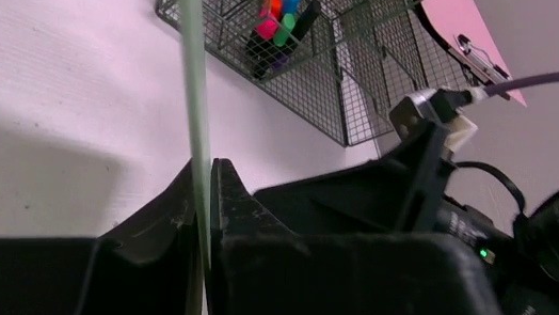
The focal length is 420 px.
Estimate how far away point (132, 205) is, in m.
0.339
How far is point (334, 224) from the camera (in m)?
0.228
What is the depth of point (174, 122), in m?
0.410
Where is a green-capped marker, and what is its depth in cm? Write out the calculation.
Pixel: (286, 28)
Edges: (277, 46), (292, 14)
Span in pixels = √((292 - 277)² + (46 - 14)²) = 35 px
True span ≈ 4.0 cm
Distance = focal length · true span / span in pixels = 420 · 4.0 / 35 = 48.0 cm
